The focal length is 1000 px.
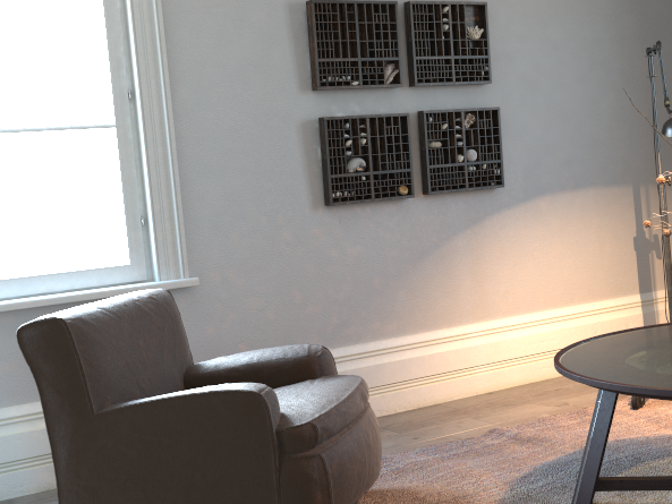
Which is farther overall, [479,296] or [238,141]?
[479,296]

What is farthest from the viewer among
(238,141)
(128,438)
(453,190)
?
(453,190)

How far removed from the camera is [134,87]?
14.3 feet

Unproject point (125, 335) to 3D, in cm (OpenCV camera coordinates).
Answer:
(-67, 27, 323)

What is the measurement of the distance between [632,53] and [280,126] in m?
2.26

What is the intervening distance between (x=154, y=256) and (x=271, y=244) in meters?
0.55

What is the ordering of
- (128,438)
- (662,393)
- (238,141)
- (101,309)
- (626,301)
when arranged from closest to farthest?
(662,393) → (128,438) → (101,309) → (238,141) → (626,301)

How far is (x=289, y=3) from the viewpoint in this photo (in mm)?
4644

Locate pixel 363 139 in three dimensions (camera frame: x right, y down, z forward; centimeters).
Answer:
(13, -53, 475)

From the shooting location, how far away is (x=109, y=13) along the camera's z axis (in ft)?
14.1

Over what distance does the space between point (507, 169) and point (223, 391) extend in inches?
109

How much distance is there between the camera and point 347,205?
4.79m

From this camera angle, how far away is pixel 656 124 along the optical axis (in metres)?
4.66

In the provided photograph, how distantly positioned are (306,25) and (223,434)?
7.89ft

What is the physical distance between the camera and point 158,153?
434cm

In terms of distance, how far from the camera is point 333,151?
470cm

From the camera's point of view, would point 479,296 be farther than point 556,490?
Yes

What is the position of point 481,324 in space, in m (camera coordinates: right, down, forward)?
(0.74, 0.37, 5.14)

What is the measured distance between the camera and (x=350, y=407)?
3.11m

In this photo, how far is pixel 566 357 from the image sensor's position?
3173 millimetres

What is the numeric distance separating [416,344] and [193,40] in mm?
1800

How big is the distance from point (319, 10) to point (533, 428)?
2126 mm
